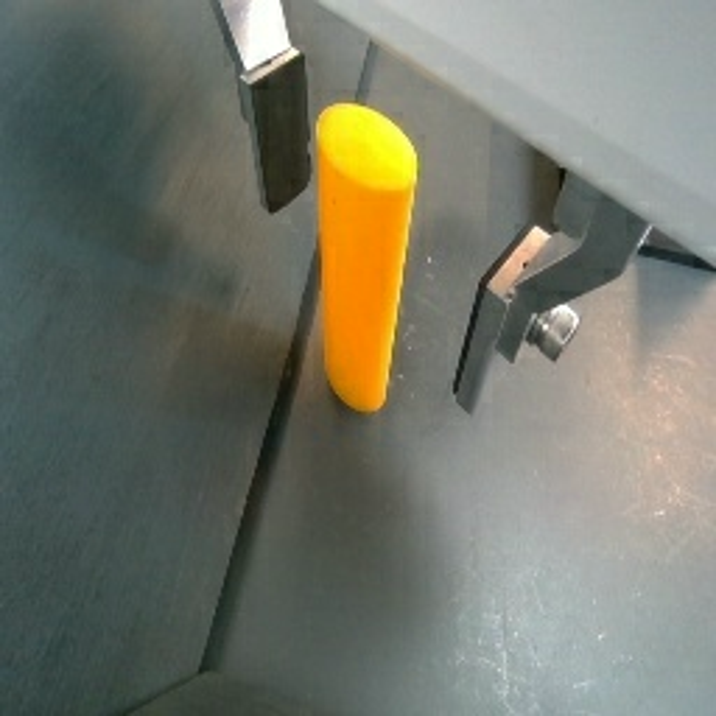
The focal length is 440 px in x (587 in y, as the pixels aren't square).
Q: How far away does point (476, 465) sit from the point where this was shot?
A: approximately 19.5 centimeters
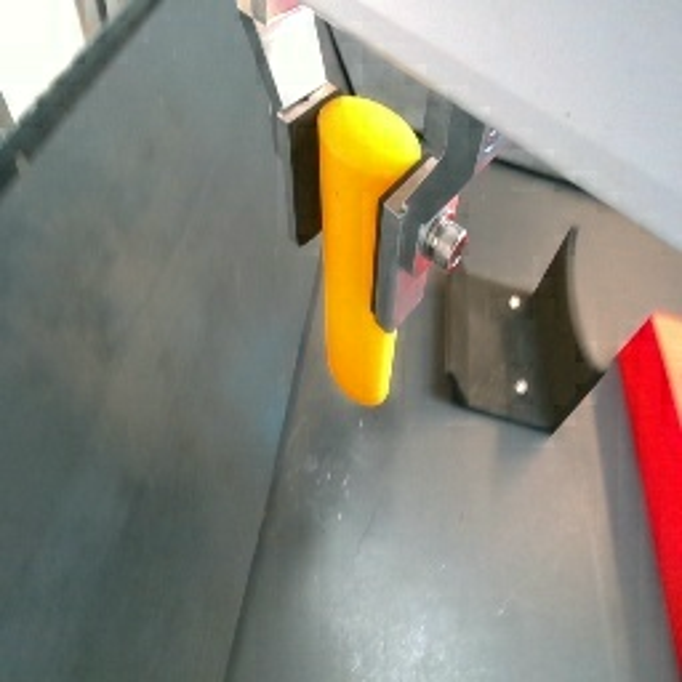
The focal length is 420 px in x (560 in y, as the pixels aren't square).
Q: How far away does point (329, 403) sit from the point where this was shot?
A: approximately 34.3 centimeters
